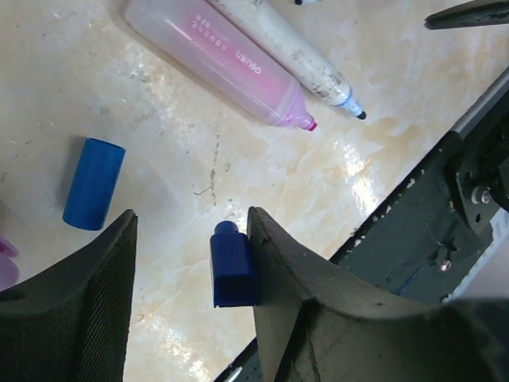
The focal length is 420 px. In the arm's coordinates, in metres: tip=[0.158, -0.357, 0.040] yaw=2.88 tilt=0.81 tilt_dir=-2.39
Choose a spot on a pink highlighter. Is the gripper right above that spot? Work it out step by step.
Pink highlighter: at (169, 14)
Where the gripper would land: (195, 218)
Gap right in the image ≈ -0.003 m
Gap up in the image ≈ 0.071 m
Image right, in the arm's axes = (cos(yaw), sin(yaw)) = (cos(2.88), sin(2.88)) = (-0.966, 0.259)
Image up, in the arm's axes = (-sin(yaw), cos(yaw)) = (-0.259, -0.966)
Move = gap right × image right + gap up × image up = -0.003 × (-0.966, 0.259) + 0.071 × (-0.259, -0.966) = (-0.015, -0.069) m
Goal = tip + move = (0.158, -0.357) + (-0.015, -0.069) = (0.143, -0.426) m
Length of the move = √((-0.015)² + (-0.069)²) = 0.071 m
Lined up (within 0.02 m)? 0.071 ≥ 0.02, so no
